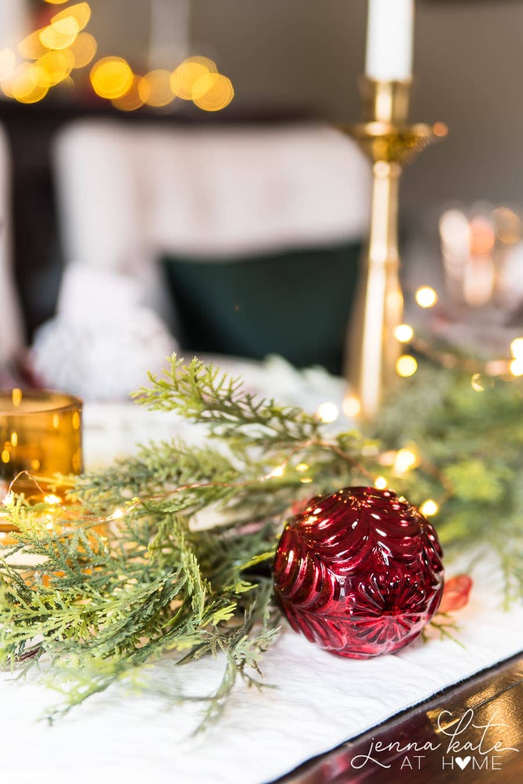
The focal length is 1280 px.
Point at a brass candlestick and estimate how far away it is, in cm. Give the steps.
Location: (383, 238)
Edge pixels: (369, 419), (393, 82)
Size in the image = √((393 − 369)² + (419 − 82)²) = 338 px
Physical size ≈ 25.5 cm
Depth = focal length × physical size ÷ size in the image = 1280 × 25.5 ÷ 338 = 96.6 cm
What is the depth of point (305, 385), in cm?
105.9
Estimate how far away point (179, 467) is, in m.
0.811
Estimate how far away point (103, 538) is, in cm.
78.6
